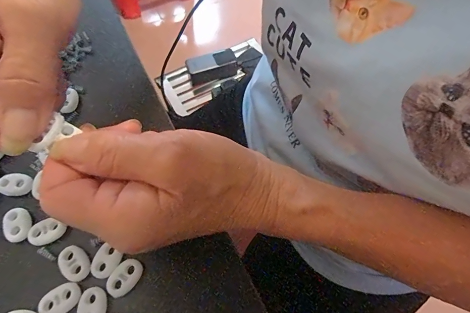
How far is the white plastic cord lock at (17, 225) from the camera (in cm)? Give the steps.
Edge pixels: (17, 207), (17, 242)
True span ≈ 2.3 cm
Span in the image = 242 − 207 = 35 px
Focal length ≈ 300 px
Depth = focal length × true span / span in the image = 300 × 2.3 / 35 = 19.7 cm
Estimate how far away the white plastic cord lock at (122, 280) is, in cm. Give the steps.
Edge pixels: (138, 260), (110, 295)
True span ≈ 2.7 cm
Span in the image = √((138 − 110)² + (295 − 260)²) = 45 px
Depth = focal length × true span / span in the image = 300 × 2.7 / 45 = 18.0 cm
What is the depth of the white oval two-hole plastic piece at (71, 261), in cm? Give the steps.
Edge pixels: (73, 245), (73, 282)
True span ≈ 2.3 cm
Span in the image = 282 − 245 = 37 px
Depth = focal length × true span / span in the image = 300 × 2.3 / 37 = 18.6 cm
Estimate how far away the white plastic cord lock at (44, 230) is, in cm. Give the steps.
Edge pixels: (28, 242), (63, 223)
True span ≈ 2.5 cm
Span in the image = √((63 − 28)² + (242 − 223)²) = 40 px
Depth = focal length × true span / span in the image = 300 × 2.5 / 40 = 18.8 cm
